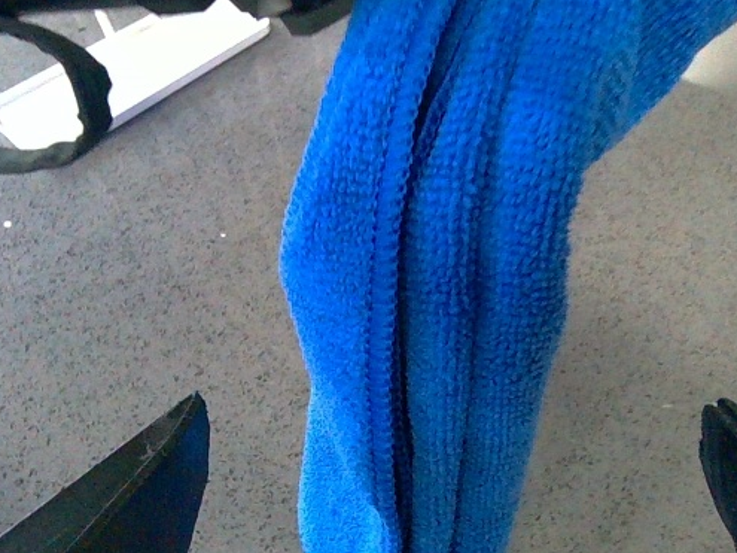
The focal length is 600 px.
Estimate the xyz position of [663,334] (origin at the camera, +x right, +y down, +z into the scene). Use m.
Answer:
(0.182, 0.036, 0.357)

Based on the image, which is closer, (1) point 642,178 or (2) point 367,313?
(2) point 367,313

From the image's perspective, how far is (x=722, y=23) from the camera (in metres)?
0.100

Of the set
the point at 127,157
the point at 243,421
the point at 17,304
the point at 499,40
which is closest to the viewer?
the point at 499,40

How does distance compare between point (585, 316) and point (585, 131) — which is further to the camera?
point (585, 316)

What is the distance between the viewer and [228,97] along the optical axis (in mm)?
535

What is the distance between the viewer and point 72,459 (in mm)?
343

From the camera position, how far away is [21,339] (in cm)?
39.6

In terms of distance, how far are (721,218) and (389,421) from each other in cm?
39.9

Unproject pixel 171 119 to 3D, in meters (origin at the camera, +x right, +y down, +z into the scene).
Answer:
(-0.170, -0.136, 0.522)

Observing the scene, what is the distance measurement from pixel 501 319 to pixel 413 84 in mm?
38

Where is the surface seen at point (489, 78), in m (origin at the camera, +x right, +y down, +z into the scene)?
(0.017, -0.028, 0.084)

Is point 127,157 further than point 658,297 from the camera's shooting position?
Yes

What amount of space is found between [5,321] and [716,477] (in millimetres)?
434

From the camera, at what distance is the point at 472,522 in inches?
4.53

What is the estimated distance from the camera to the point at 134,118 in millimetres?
527

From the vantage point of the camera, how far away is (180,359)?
1.231ft

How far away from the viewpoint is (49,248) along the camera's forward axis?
44.1 cm

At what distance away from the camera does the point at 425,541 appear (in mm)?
115

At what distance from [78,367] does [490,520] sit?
13.20 inches

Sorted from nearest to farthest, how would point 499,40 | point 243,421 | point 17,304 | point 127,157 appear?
point 499,40 < point 243,421 < point 17,304 < point 127,157

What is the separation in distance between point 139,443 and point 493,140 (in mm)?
67

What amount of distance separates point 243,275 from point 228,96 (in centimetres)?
20.7
